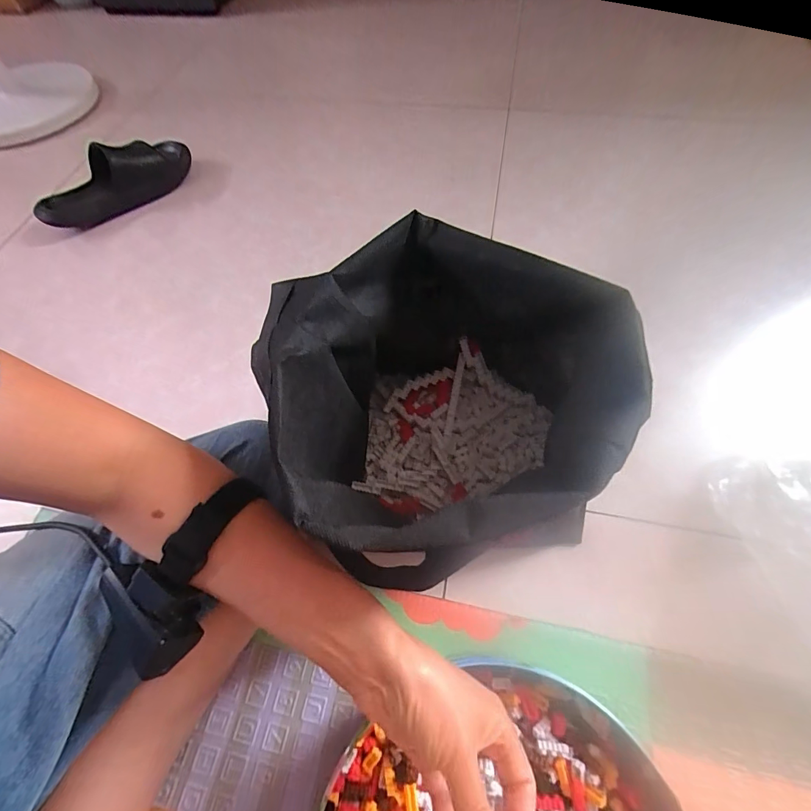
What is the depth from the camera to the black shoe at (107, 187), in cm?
68.9
